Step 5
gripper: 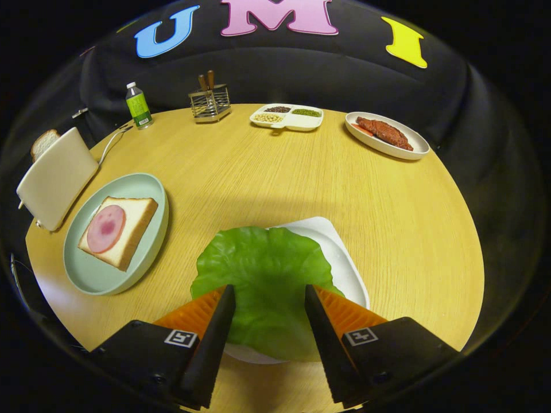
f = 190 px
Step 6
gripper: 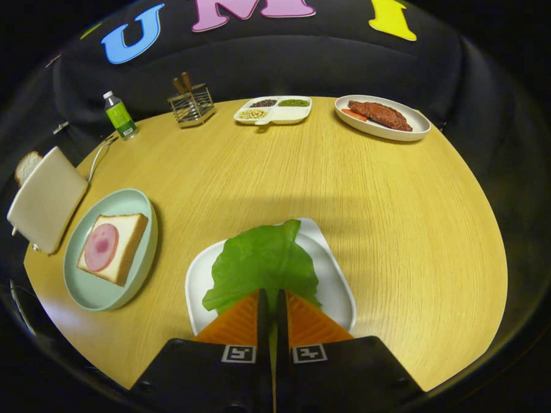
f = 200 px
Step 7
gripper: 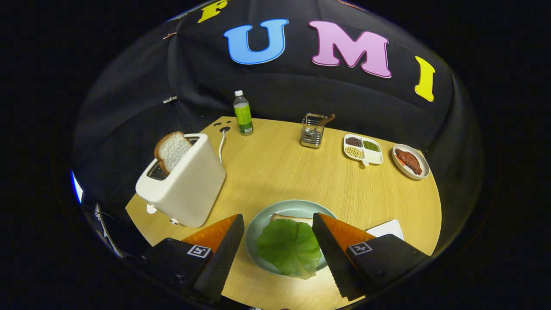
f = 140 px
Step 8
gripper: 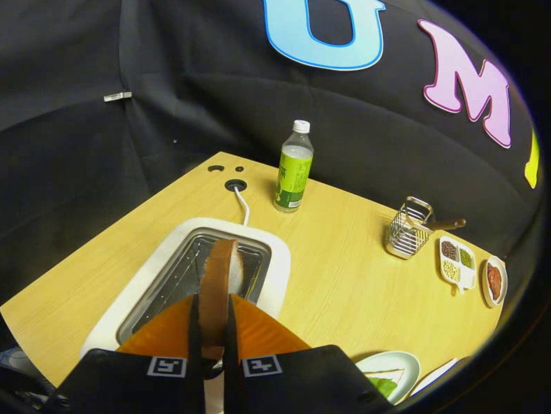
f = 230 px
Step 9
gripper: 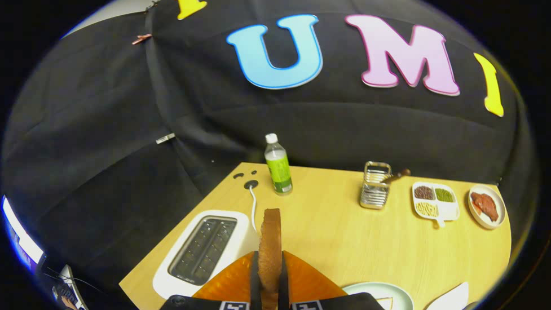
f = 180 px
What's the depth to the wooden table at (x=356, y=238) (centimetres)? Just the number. 35.3
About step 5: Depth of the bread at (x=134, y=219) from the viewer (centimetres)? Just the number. 17.6
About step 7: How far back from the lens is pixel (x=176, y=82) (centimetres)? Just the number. 57.9
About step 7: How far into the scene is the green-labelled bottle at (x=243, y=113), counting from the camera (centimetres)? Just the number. 50.7
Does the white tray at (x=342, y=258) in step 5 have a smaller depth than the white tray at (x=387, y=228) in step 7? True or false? True
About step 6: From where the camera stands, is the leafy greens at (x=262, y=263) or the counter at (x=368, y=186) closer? leafy greens
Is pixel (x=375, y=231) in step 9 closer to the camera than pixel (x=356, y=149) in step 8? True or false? True
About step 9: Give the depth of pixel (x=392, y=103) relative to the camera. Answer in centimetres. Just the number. 47.1
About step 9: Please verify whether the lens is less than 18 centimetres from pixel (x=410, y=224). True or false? False
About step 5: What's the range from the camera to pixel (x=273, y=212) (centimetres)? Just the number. 21.3
